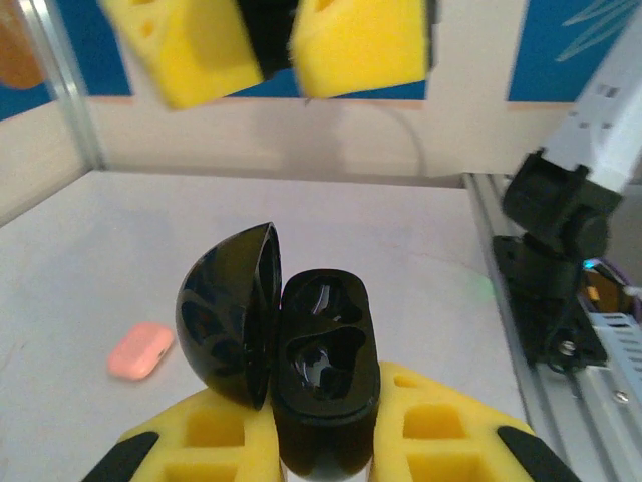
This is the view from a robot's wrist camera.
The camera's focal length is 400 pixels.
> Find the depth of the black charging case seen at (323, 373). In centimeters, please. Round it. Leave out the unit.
8
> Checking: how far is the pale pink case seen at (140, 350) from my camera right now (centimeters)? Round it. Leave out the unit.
36
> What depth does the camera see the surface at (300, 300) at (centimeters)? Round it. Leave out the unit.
9
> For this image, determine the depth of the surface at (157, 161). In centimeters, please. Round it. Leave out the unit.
79
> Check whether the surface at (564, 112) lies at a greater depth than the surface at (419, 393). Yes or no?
Yes
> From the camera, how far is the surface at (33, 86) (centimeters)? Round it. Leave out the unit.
67
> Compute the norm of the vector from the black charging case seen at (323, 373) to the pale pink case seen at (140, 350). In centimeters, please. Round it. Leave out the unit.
34
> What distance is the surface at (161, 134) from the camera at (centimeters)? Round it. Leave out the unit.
76
